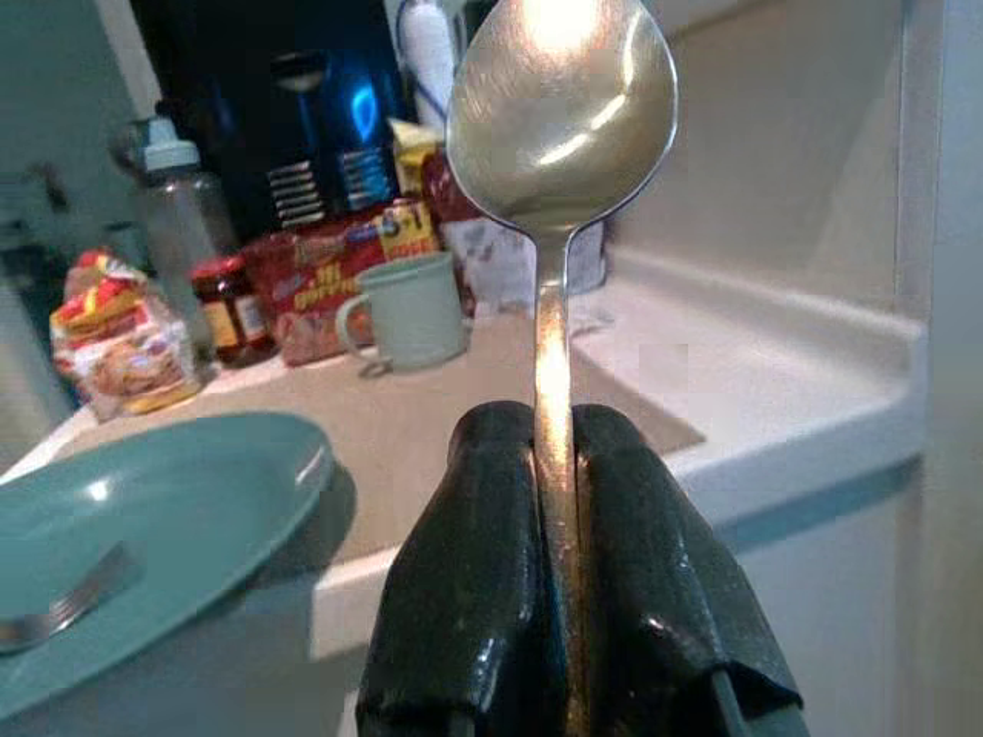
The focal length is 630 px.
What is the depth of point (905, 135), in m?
0.277
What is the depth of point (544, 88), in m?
0.130
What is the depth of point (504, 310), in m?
0.586
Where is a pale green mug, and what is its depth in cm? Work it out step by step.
Position in the image: (407, 313)
Edge pixels: (336, 329), (460, 304)
Size in the image = sqrt((460 - 336)^2 + (329 - 304)^2) = 126 px
Real size: about 9.8 cm
Depth = focal length * real size / size in the image = 630 * 9.8 / 126 = 49.0 cm
